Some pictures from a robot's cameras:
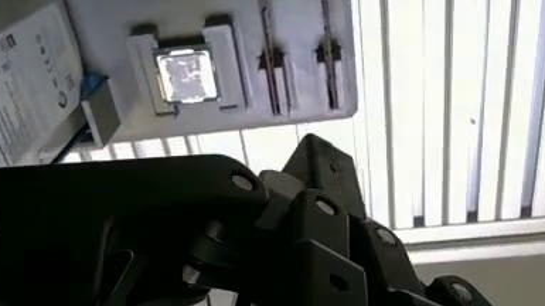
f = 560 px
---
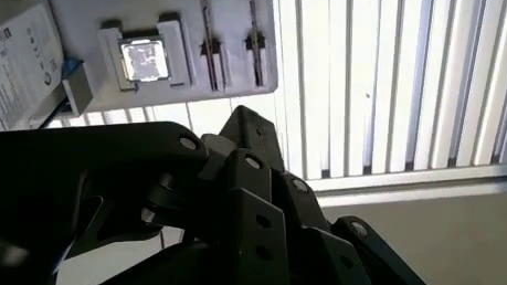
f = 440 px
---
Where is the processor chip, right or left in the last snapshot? left
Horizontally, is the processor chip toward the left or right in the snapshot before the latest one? left
